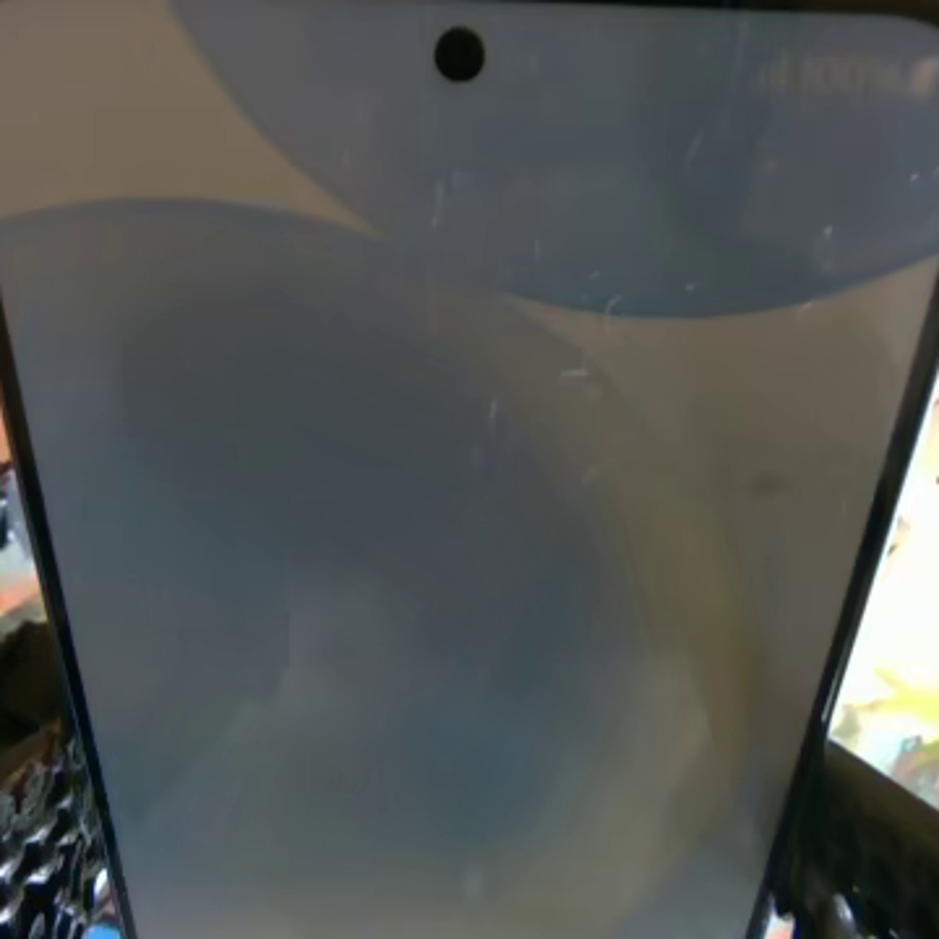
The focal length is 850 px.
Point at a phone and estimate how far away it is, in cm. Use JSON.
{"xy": [470, 275], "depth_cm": 6.4}
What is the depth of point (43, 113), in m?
0.060
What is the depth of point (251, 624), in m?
0.078
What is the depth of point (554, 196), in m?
0.061
